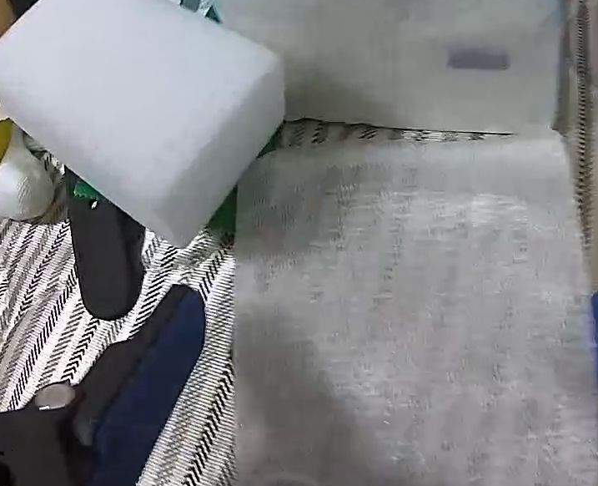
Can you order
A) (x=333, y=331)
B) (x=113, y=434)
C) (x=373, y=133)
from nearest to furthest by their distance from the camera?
(x=113, y=434), (x=333, y=331), (x=373, y=133)

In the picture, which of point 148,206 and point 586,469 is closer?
point 586,469

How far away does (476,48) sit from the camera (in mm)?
111

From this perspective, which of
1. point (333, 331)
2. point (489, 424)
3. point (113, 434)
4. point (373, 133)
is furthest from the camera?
point (373, 133)

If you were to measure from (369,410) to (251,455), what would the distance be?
0.100 ft

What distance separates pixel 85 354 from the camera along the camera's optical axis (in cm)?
14.2

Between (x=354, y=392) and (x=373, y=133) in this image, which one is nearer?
(x=354, y=392)

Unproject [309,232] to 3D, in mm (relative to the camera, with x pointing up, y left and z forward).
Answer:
(3, -3, 142)

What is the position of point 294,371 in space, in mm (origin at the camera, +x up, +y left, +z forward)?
(-32, 2, 124)

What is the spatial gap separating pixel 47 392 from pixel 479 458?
8.8 cm

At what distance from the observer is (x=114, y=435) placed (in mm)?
79

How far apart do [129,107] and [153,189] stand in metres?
0.022

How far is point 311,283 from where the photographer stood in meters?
0.135

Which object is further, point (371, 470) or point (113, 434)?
point (371, 470)

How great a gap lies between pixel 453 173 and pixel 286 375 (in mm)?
70

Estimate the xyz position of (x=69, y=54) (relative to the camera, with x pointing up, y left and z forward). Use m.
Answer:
(0.047, 0.065, 0.124)

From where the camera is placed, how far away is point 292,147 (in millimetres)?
157

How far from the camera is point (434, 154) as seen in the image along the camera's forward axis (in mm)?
141

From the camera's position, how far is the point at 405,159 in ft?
0.469

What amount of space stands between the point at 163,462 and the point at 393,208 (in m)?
0.092

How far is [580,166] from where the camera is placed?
12.6 centimetres

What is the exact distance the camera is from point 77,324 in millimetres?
148

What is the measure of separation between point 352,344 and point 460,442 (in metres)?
0.035
